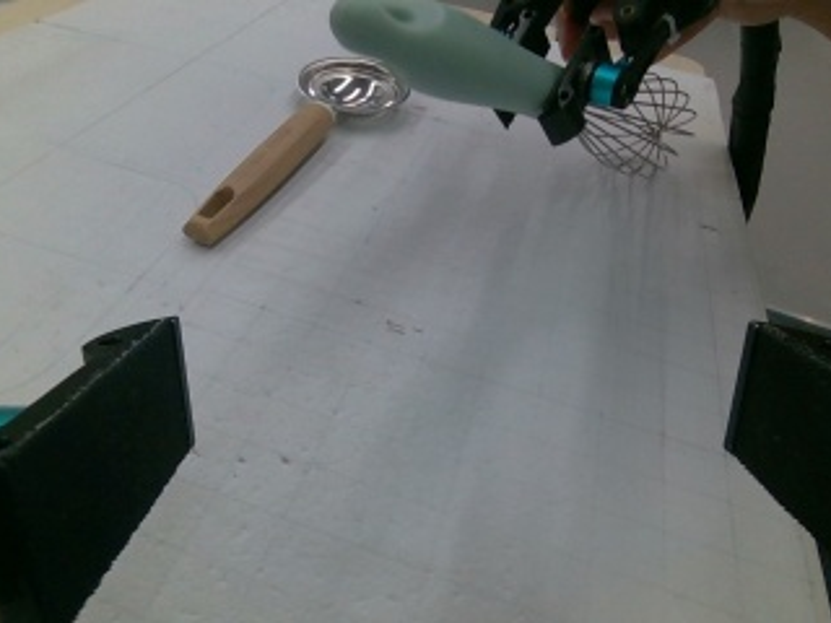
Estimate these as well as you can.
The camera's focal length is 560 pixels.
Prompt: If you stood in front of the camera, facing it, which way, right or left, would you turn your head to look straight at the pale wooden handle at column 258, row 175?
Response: right

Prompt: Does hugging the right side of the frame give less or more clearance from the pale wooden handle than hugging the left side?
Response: more

